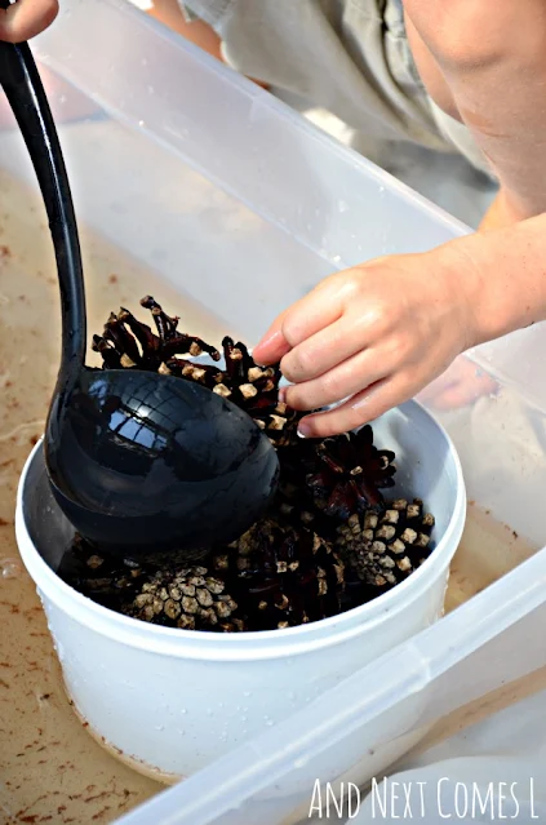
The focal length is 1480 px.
In camera coordinates, the ladle bowl has a depth of 58.6cm.
Looking at point (265,283) and the brown pine cone @ (282,576), what sits nearer the lens is the brown pine cone @ (282,576).
The distance separating the brown pine cone @ (282,576) and the ladle bowl @ (156,462) is roughly 7.8cm.
